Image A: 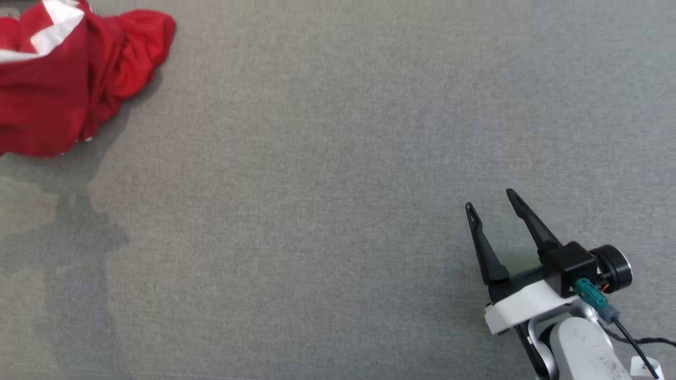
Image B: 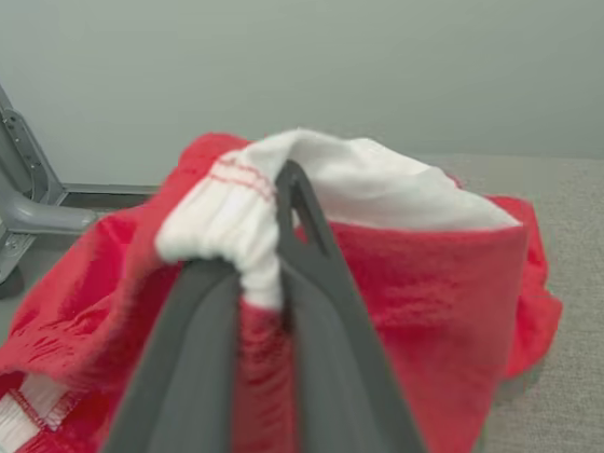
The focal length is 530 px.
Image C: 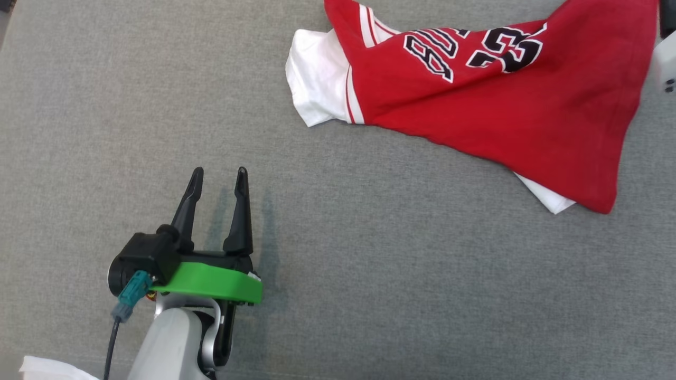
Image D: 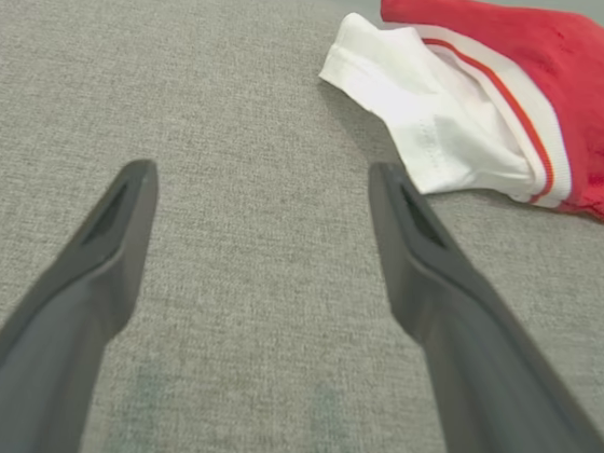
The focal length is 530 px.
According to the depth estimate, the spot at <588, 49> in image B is 22.9 inches from the camera.
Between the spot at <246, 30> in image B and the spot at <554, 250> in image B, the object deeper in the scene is the spot at <246, 30> in image B.
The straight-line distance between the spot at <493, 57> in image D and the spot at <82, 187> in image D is 7.2 inches.
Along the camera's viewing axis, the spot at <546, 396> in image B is 10.7 inches out.
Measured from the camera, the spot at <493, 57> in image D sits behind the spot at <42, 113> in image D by 1.5 inches.
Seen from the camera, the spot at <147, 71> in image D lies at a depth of 9.0 inches.
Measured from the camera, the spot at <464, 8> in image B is 22.3 inches away.
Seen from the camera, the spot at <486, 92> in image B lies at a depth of 25.2 inches.
